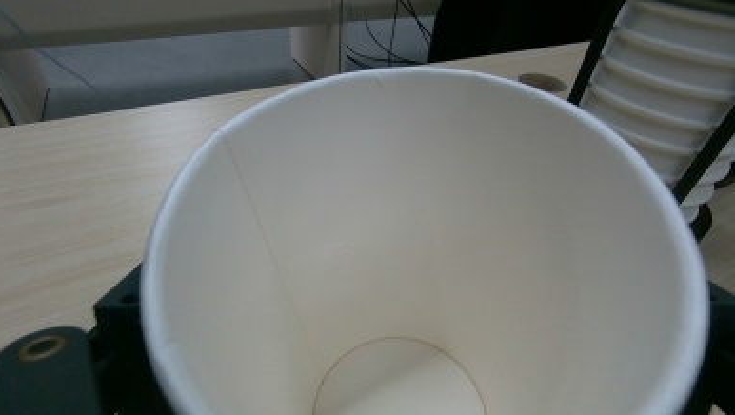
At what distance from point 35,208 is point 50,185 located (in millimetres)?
22

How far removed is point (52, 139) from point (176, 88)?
5.048 feet

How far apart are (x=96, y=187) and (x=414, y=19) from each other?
63.91 inches

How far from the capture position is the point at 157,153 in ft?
0.907

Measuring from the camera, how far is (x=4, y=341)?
16.3cm

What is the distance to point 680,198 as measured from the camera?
0.665 feet

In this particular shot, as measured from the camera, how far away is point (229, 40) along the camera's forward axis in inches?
81.14

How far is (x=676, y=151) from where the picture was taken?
193 mm

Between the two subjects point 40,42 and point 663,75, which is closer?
point 663,75

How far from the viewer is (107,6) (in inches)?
51.44

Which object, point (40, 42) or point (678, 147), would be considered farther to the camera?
point (40, 42)

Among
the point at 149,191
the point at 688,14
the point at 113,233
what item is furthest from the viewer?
the point at 149,191

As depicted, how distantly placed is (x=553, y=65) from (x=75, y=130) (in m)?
0.460

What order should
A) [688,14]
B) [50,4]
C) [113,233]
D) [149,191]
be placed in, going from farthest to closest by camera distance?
1. [50,4]
2. [149,191]
3. [113,233]
4. [688,14]

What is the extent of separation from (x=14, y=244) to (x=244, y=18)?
141.0 centimetres

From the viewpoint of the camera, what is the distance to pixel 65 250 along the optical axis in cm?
20.3

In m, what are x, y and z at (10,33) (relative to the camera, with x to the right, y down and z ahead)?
(-1.150, -0.562, 1.311)

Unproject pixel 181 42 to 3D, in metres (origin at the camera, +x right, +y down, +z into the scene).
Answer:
(-0.900, -0.799, 1.987)

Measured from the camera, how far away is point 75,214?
22.4cm

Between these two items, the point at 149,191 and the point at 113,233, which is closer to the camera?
the point at 113,233

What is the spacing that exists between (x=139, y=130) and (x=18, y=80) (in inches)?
62.40

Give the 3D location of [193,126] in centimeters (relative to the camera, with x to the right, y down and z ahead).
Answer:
(-13.0, -6.1, 30.7)

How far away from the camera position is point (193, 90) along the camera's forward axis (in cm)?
164.6
